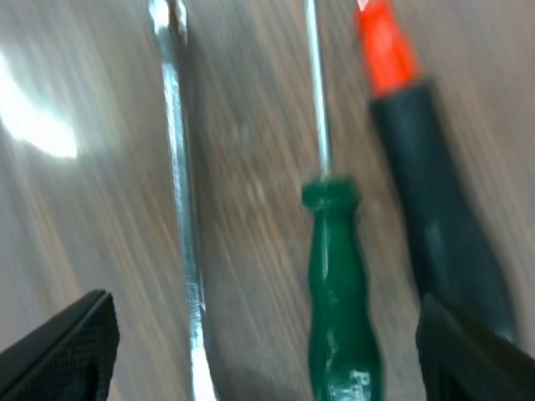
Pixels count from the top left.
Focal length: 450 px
To center the gripper on the screwdriver at x=345, y=354, go left or right? -> Right
What's the distance from my viewpoint to the screwdriver at x=345, y=354? Round it. -> Roughly 11 centimeters
